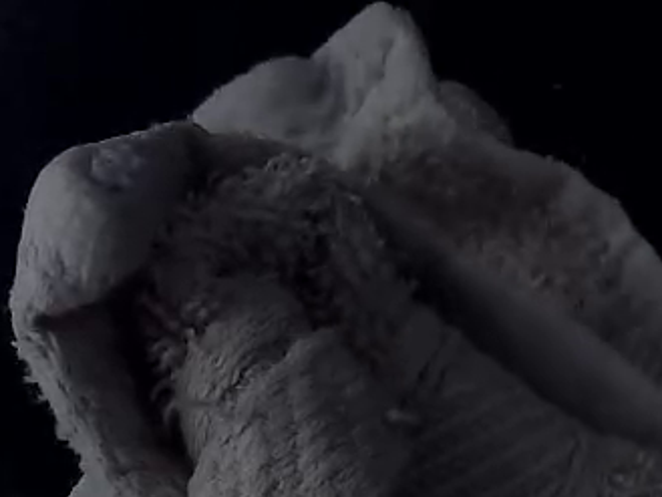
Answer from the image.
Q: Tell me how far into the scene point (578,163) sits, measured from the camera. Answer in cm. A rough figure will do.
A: 19 cm or so.
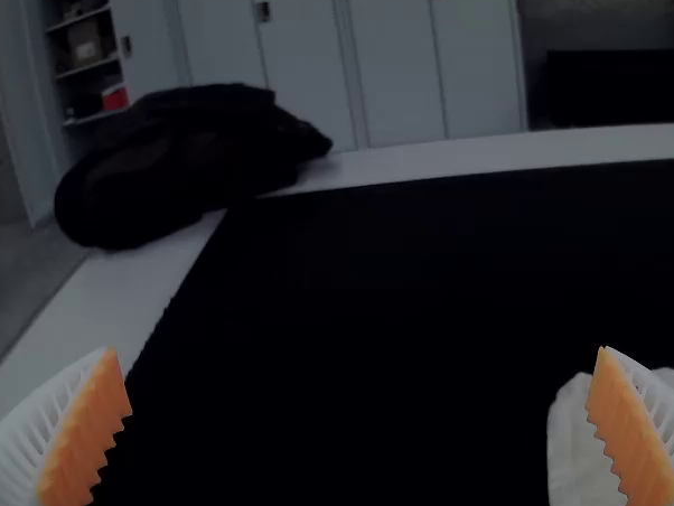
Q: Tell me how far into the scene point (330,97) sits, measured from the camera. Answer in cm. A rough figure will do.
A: 341 cm or so.
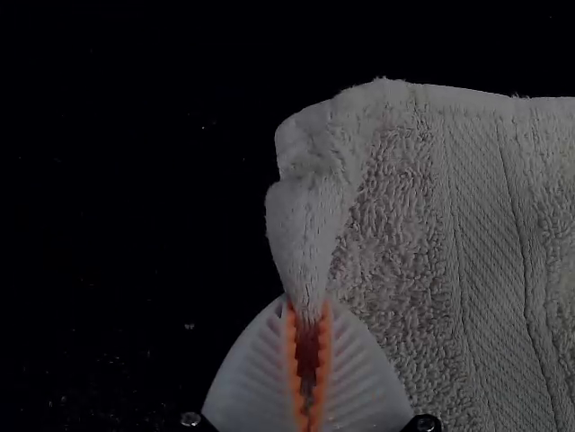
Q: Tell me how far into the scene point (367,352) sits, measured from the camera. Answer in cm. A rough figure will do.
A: 11 cm or so.
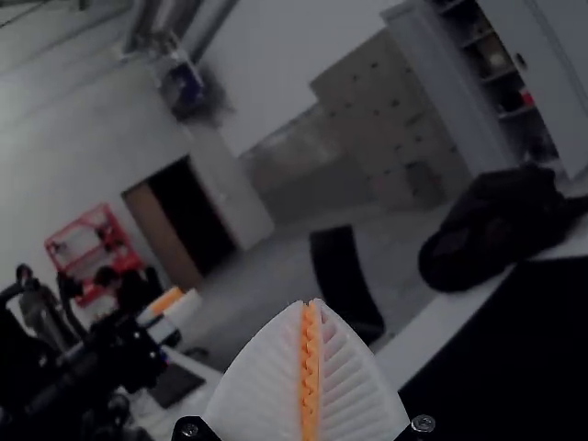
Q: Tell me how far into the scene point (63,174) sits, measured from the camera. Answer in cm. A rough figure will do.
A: 692 cm or so.
